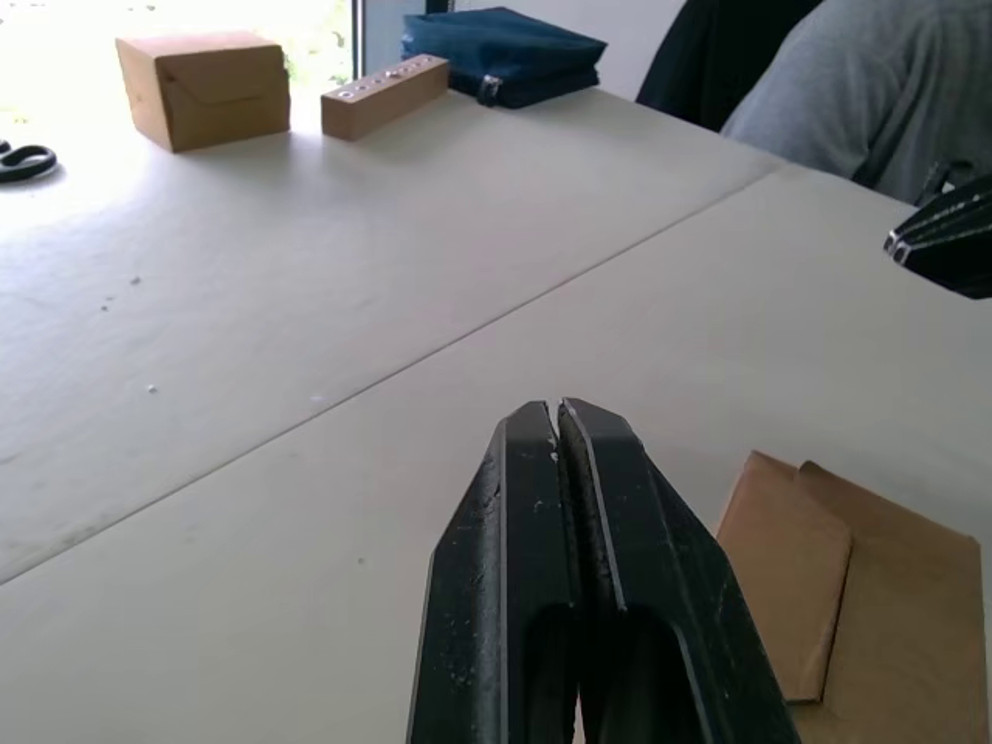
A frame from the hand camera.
Give me the longest visible dimension of the box at (211, 89).
a) 11.1 cm b) 5.2 cm
a) 11.1 cm
The box at (211, 89) width?
a) 7.4 cm b) 2.8 cm c) 4.6 cm d) 1.8 cm
a) 7.4 cm
Estimate how far from the lens the box at (211, 89) is.
a) 43.4 cm b) 26.9 cm
a) 43.4 cm
